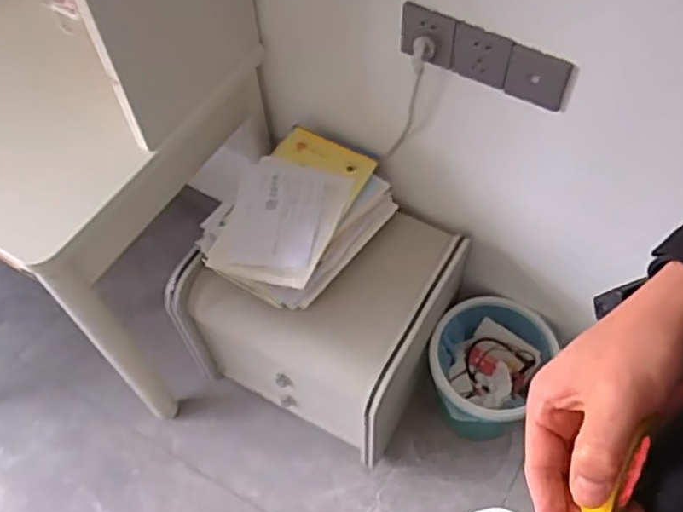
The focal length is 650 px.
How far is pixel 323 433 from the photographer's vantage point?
1463 millimetres

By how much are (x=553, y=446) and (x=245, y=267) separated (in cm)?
73.5

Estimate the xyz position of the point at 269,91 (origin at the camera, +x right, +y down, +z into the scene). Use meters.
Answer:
(-0.132, -0.304, 1.207)

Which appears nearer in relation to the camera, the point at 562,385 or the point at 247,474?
the point at 562,385

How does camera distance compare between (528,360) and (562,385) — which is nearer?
(562,385)

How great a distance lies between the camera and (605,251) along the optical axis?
3.705ft

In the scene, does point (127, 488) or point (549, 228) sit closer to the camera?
point (549, 228)

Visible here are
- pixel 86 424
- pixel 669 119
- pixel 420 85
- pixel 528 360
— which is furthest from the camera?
pixel 86 424

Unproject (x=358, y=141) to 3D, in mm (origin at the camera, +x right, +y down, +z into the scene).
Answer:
(32, -213, 1209)

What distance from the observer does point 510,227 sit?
1.18 metres

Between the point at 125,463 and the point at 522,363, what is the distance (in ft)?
2.97

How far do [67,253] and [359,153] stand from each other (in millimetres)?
518

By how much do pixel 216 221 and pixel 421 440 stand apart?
699 millimetres

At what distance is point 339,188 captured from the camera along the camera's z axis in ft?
3.79

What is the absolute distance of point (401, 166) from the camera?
1191mm

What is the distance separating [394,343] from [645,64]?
605 mm

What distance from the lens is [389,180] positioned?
48.36 inches

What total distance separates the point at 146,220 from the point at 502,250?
2.125 ft

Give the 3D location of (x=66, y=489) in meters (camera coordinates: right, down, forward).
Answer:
(-0.602, 0.512, 1.448)

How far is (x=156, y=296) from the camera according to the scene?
5.353 ft

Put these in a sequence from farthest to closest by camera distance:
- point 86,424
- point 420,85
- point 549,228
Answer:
1. point 86,424
2. point 549,228
3. point 420,85

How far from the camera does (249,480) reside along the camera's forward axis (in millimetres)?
1421

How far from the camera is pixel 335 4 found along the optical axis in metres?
0.98
